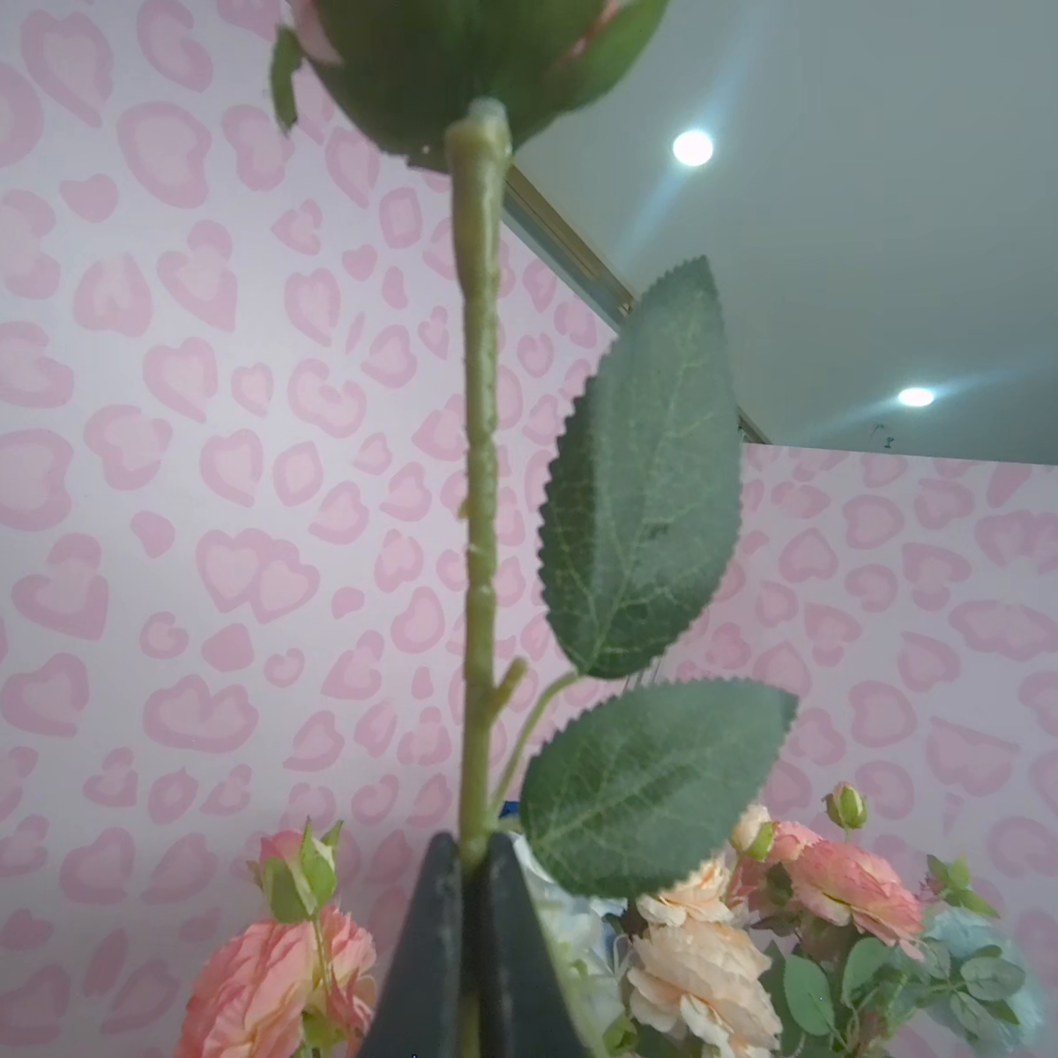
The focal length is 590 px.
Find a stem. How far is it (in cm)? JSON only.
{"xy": [480, 137], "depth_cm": 6.8}
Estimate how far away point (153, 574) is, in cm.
50.8
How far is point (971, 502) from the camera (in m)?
0.709
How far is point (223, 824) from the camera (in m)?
0.571
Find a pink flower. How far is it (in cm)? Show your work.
Position in the image: (850, 887)
Edge pixels: (848, 922), (876, 856)
Size in pixels = √((876 − 848)² + (922 − 856)²) = 72 px
Physical size ≈ 4.3 cm
Depth = focal length × physical size ÷ size in pixels = 590 × 4.3 ÷ 72 = 35.2 cm
